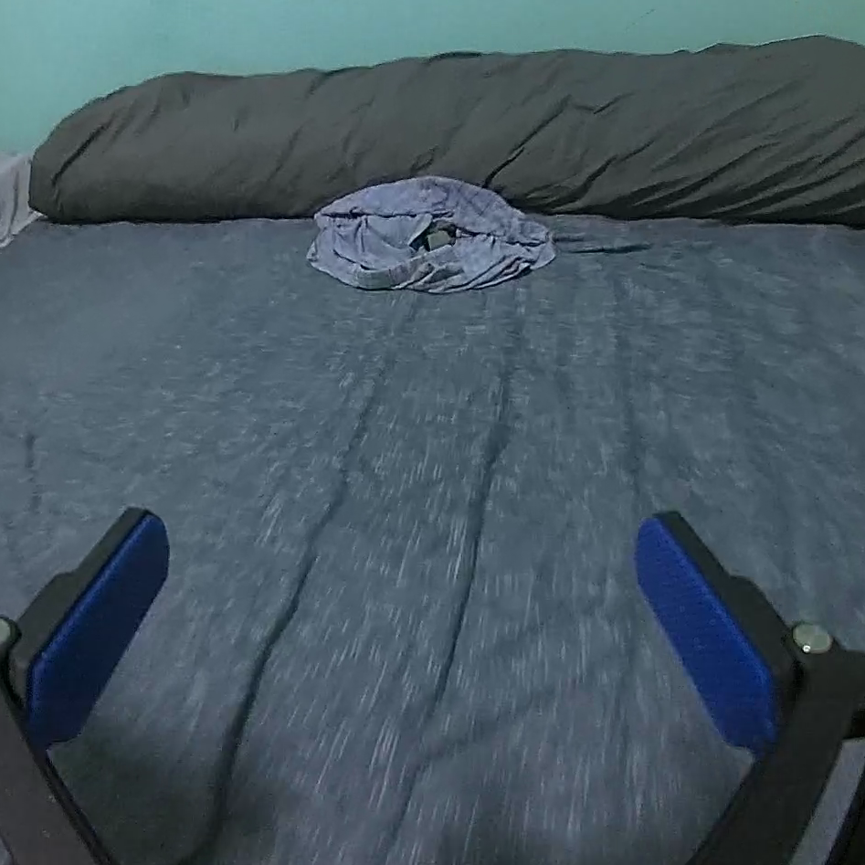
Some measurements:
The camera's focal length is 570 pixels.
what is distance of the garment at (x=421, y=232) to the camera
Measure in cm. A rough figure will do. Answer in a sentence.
The garment at (x=421, y=232) sits about 65 centimetres away.
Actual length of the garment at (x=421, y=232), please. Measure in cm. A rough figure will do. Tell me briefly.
close to 28 centimetres
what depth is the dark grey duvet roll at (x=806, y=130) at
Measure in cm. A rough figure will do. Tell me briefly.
Roughly 54 centimetres from the viewpoint.
